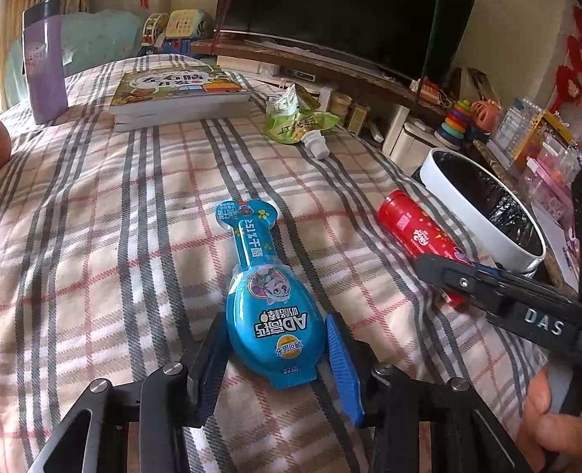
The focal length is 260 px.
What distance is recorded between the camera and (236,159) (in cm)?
20.7

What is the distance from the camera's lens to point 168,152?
0.198m

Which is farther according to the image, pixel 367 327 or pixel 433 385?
pixel 367 327

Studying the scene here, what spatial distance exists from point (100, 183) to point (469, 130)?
127.2 centimetres

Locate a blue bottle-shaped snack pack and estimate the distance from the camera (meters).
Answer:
[271,302], 0.108 meters

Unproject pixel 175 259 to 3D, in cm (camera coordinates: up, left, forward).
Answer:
(-1.1, 6.1, 12.7)

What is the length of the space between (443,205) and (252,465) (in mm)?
241

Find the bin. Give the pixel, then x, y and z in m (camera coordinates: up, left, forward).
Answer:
[483, 217], at (0.021, -0.174, 0.189)

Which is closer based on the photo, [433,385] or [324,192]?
[433,385]

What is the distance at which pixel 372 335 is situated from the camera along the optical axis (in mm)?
127

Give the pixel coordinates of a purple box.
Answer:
(45,64)

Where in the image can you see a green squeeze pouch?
(297,119)

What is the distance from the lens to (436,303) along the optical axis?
0.491 feet

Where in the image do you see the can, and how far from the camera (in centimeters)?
(415, 234), 16.0 centimeters

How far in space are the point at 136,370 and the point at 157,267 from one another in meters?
0.055

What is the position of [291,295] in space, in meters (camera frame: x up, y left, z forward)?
(-0.026, 0.000, 0.113)

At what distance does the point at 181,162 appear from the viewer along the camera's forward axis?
0.626ft

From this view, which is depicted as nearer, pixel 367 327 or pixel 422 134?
pixel 367 327

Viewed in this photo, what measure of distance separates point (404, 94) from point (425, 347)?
1.130m

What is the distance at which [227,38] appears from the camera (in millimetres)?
1090

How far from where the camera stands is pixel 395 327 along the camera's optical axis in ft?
0.432

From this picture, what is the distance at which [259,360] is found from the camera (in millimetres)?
95
